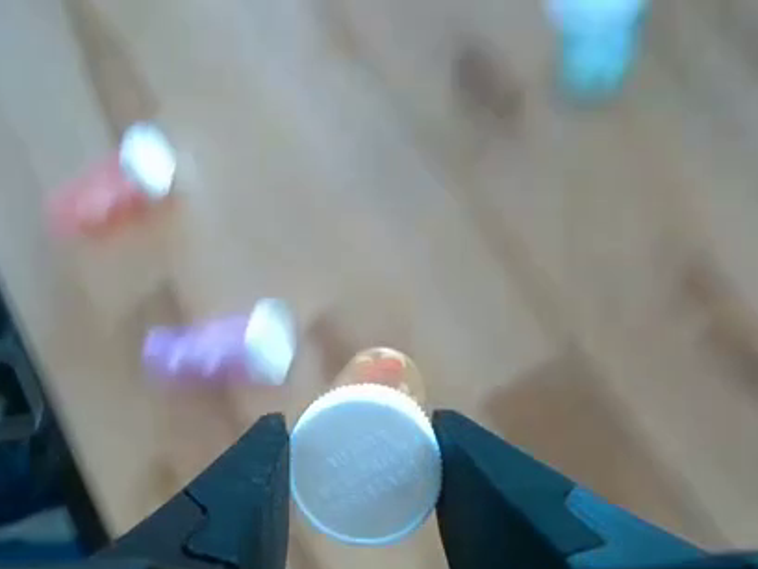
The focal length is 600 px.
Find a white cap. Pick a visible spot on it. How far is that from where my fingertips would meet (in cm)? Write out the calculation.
Where the fingertips would meet: at (366, 436), depth ≈ 10.9 cm
White cap: at (364, 466), depth ≈ 10.0 cm
Ahead = object depth − fingertip depth = 10.0 − 10.9 = -0.9 cm
Right of the fingertips ≈ -0.1 cm
Down from the fingertips ≈ 0.3 cm
Distance = √(ahead² + right² + down²) = √((-0.9)² + (-0.1)² + 0.3²) = 1.0 cm
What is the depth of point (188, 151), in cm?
27.5
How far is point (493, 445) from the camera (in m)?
0.090
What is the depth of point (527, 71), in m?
0.218
